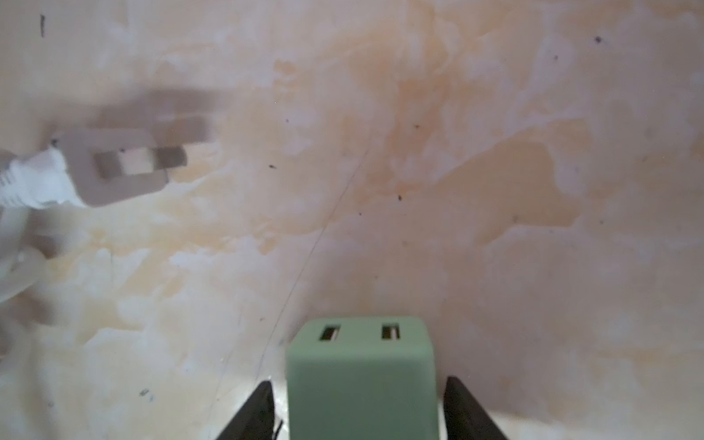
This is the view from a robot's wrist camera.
Measured from the camera, the farther of the point at (660, 157) and the point at (70, 319) is the point at (70, 319).
The z-distance from the camera to the point at (167, 335) is 11 centimeters.
Measured from the camera, the point at (91, 407) is 11 centimeters away.
The 3D distance between the point at (70, 319) and the point at (167, 335) comes to 4 centimeters.
In the real scene, the point at (376, 142) and the point at (660, 157) are separated by 8 centimeters, point to point.
The point at (50, 293) sits 11 centimeters from the camera.
